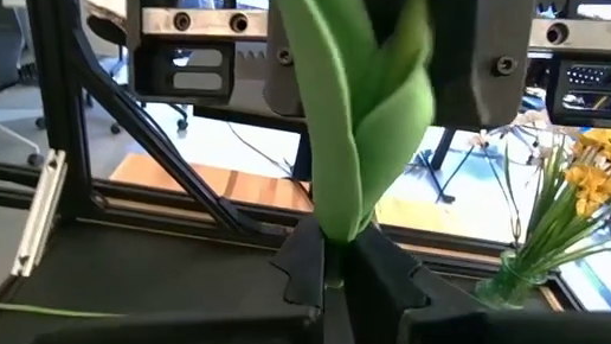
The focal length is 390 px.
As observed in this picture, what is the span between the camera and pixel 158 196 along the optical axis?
585 mm

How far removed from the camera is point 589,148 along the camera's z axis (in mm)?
349

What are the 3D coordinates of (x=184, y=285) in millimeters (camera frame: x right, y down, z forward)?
(-151, 141, 481)

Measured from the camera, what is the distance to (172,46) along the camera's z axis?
135mm

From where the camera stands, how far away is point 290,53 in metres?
0.106

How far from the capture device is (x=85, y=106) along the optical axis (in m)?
0.470

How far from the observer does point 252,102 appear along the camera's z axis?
824 mm

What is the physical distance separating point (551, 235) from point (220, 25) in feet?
1.301

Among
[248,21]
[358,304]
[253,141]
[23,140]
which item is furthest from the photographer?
[253,141]

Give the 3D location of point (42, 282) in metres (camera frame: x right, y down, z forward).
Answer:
(-0.306, 0.128, 0.445)

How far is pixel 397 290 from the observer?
0.066 metres

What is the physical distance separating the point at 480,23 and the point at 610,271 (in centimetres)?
270.6

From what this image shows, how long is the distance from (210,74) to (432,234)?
1.917 ft

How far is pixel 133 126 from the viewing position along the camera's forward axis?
0.470 metres

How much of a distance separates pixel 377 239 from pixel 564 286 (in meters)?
0.661

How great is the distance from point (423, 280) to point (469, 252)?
0.631m

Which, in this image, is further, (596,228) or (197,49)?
(596,228)

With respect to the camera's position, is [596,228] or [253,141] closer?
[596,228]

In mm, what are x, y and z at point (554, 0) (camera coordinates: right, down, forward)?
(79, -54, 119)

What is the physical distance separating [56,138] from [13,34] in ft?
5.840

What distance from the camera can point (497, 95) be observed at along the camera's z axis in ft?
0.325

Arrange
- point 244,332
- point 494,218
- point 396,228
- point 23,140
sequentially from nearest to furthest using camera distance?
point 244,332
point 396,228
point 494,218
point 23,140

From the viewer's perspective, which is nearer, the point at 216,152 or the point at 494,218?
the point at 494,218
